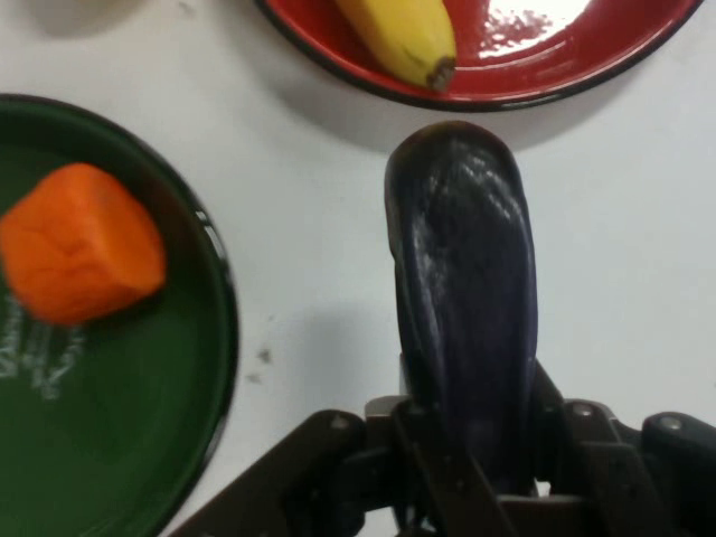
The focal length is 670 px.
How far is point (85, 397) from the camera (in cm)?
31.1
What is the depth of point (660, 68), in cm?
33.5
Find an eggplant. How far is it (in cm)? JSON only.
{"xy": [463, 302], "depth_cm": 15.3}
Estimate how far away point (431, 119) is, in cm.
33.4
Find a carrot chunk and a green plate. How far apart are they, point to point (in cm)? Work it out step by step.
Carrot chunk: pixel (78, 256), depth: about 27.2 cm
Green plate: pixel (169, 393), depth: about 30.9 cm
Difference in the image plane: about 6.7 cm
Depth difference = 30.9 - 27.2 = 3.7 cm
Distance = sqrt(difference in the image plane^2 + depth difference^2) = sqrt(6.7^2 + 3.7^2) = 7.7 cm
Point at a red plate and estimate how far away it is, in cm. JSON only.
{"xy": [561, 67], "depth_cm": 31.8}
